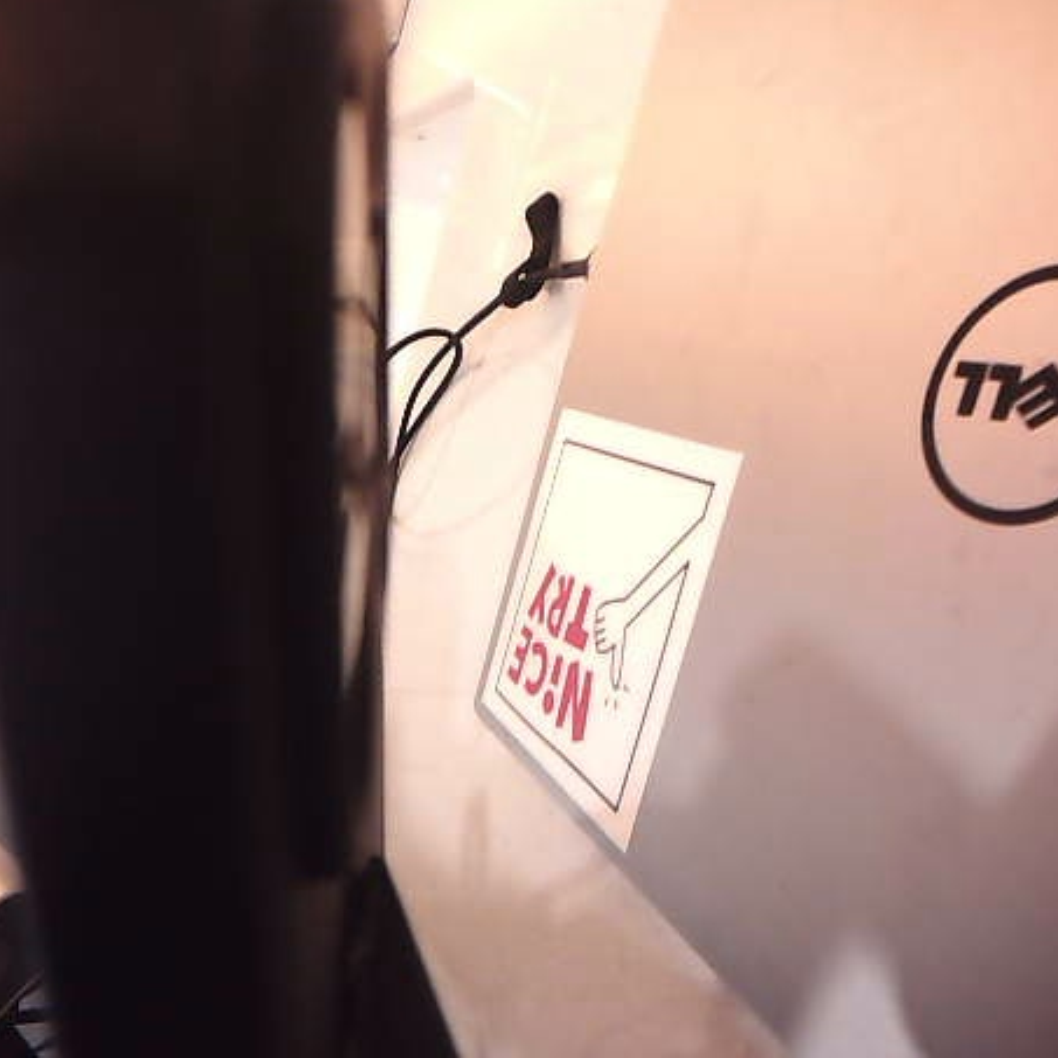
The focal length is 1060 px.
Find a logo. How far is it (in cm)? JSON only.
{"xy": [1035, 402], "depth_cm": 16.0}
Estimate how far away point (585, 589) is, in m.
0.274
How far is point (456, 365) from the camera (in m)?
0.459
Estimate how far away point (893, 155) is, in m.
0.201
